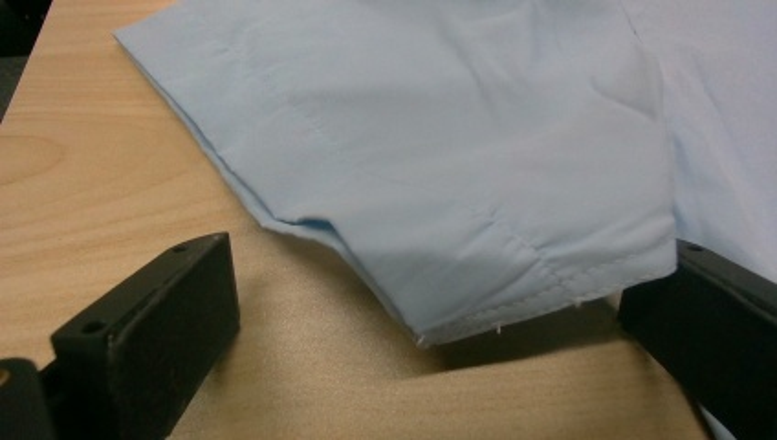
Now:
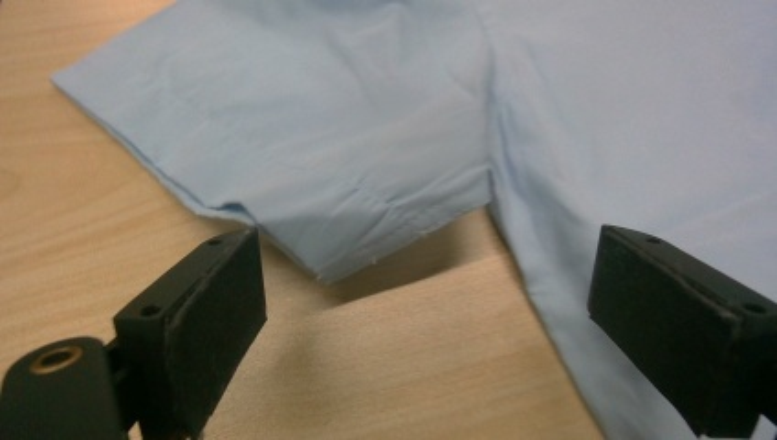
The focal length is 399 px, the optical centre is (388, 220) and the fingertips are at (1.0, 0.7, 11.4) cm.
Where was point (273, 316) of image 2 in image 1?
[345, 376]
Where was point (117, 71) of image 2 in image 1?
[189, 34]
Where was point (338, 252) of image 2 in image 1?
[455, 309]
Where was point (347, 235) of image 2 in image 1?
[474, 288]
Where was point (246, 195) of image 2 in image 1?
[333, 210]
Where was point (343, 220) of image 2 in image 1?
[474, 266]
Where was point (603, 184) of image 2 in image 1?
out of view
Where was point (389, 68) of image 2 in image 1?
[516, 69]
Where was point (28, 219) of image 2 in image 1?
[66, 202]
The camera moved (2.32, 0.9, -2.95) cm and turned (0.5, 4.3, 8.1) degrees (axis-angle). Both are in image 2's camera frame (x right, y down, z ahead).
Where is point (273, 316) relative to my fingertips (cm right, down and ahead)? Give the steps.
Match in image 1: (345, 376)
Lens distortion: small
Without the rotation = (345, 376) rotated by (-0.5, -4.3, -8.1) degrees = (337, 388)
Shift in y = 388 − 316 = 72 px
Pixels from centre = 388 − 220 = 168 px
Depth = (focal length × move down − pixels from centre × move ahead) / shift = (399 × 0.9 − 168 × (-2.95)) / 72 = (359.1 − (-495.6)) / 72 = 854.7 / 72 = 11.9 cm
Right of the camera = (x − centre x) × depth / focal length = (273 − 388) × 11.9 / 399 = -3.4 cm
Down from the camera = (y − centre y) × depth / focal length = (316 − 220) × 11.9 / 399 = 2.9 cm
Offset = (right, down, depth) − fingertips = (-3.4, 2.9, 11.9) − (1.0, 0.7, 11.4) = (-4.4, 2.2, 0.5) cm
If I closed now, would that point be between the fingertips? no
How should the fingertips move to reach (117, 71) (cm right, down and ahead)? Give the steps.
Match in image 1: (189, 34)
Lens distortion: small
Without the rotation = (189, 34) rotated by (-0.5, -4.3, -8.1) degrees = (126, 63)
Shift in x = 126 − 117 = 9 px, too small to triangulate
Depth by eye ≈ 16.8 cm
Right of the camera = (x − centre x) × depth / focal length = (117 − 388) × 16.8 / 399 = -11.4 cm
Down from the camera = (y − centre y) × depth / focal length = (71 − 220) × 16.8 / 399 = -6.3 cm
Offset = (right, down, depth) − fingertips = (-11.4, -6.3, 16.8) − (1.0, 0.7, 11.4) = (-12.4, -7.0, 5.4) cm
If I closed now, would that point be between the fingertips? no
